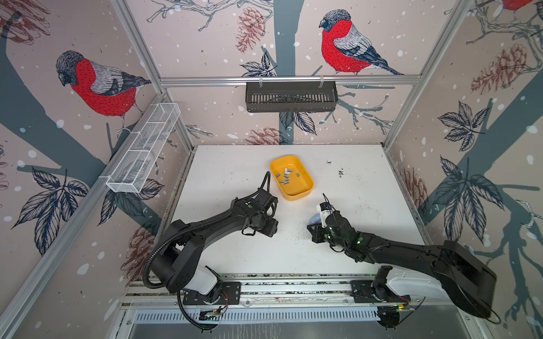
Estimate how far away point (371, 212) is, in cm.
96.0
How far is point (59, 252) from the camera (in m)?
0.498
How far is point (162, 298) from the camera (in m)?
0.747
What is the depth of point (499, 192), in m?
0.607
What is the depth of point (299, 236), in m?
0.888
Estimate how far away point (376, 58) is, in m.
0.898
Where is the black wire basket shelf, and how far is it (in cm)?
(268, 98), 108.0 cm
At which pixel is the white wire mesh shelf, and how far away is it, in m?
(129, 173), 0.716 m
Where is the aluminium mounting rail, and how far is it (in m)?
(292, 291), 0.764 m
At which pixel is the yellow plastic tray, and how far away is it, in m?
(293, 181), 1.076 m
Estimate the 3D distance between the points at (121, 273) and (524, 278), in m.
1.257
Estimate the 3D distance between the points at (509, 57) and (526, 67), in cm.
6.4
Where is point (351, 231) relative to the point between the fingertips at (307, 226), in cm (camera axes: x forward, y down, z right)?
-19.3, -4.5, 11.1
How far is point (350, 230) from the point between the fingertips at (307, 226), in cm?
22.8
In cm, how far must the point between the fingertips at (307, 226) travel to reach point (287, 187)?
24.3
